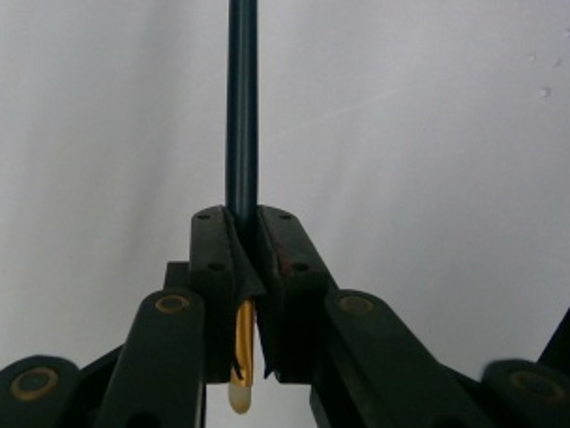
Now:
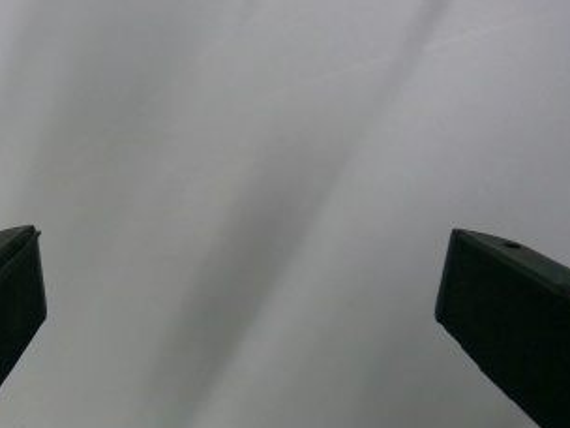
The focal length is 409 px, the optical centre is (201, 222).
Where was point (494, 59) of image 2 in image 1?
[382, 118]
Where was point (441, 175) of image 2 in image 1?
[357, 216]
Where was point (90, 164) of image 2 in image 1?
[65, 241]
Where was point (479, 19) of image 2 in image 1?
[364, 89]
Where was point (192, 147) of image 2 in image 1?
[147, 217]
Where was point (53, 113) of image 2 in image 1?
[28, 203]
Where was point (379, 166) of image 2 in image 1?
[305, 214]
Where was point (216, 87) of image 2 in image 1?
[160, 166]
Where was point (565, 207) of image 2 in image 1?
[462, 229]
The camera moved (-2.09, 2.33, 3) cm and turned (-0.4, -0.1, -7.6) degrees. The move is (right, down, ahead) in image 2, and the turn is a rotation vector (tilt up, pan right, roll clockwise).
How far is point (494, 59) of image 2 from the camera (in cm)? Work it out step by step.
In image 1: (382, 118)
Lens distortion: small
Without the rotation = (382, 118) rotated by (0.4, 0.1, 7.6) degrees = (396, 140)
Parallax in x = 396 − 494 = -98 px
Pixels from centre = 396 − 201 = 195 px
Depth = (focal length × move right − pixels from centre × move ahead) ÷ parallax = (409 × (-2.09) − 195 × 3) ÷ (-98) = (-854.81 − 585) ÷ (-98) = -1439.81 ÷ (-98) = 14.7 cm
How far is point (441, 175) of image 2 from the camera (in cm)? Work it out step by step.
In image 1: (357, 216)
Lens distortion: small
Without the rotation = (357, 216) rotated by (0.4, 0.1, 7.6) degrees = (357, 234)
Parallax in x = 357 − 441 = -84 px
Pixels from centre = 357 − 201 = 156 px
Depth = (focal length × move right − pixels from centre × move ahead) ÷ parallax = (409 × (-2.09) − 156 × 3) ÷ (-84) = (-854.81 − 468) ÷ (-84) = -1322.81 ÷ (-84) = 15.7 cm
